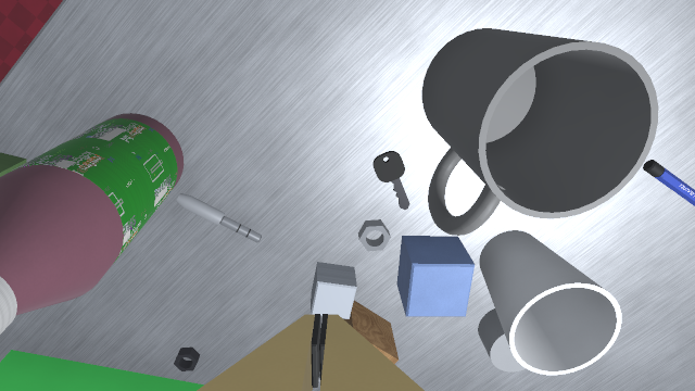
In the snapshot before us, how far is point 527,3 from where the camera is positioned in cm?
27.3

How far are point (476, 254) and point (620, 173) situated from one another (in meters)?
0.150

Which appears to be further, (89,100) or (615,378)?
(615,378)

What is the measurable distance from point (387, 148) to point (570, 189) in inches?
4.77

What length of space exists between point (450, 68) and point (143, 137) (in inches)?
6.87

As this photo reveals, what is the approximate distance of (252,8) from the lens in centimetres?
26.6

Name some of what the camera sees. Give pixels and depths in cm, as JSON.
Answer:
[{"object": "nut", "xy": [377, 242], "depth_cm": 32.4}, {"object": "cube", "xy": [333, 290], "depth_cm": 31.1}, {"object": "block", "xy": [434, 276], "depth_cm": 29.5}, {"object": "mug", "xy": [538, 125], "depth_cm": 27.7}, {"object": "plug", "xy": [215, 216], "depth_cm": 30.5}, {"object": "key", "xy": [392, 174], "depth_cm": 30.7}]

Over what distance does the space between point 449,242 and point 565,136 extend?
0.109m

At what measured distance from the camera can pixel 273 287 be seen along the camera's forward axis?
1.114 feet

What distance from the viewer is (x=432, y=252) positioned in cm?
30.7

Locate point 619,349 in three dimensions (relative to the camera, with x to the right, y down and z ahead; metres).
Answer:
(0.229, 0.129, 0.383)

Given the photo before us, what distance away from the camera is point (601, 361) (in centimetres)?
38.7

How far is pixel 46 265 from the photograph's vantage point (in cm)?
16.7

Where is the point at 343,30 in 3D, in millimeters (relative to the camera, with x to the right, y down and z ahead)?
(-2, -99, 273)

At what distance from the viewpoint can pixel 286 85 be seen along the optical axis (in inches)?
11.16

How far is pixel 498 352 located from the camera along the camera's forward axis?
1.115ft

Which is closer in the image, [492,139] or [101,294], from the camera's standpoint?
[492,139]

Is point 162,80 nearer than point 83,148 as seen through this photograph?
No
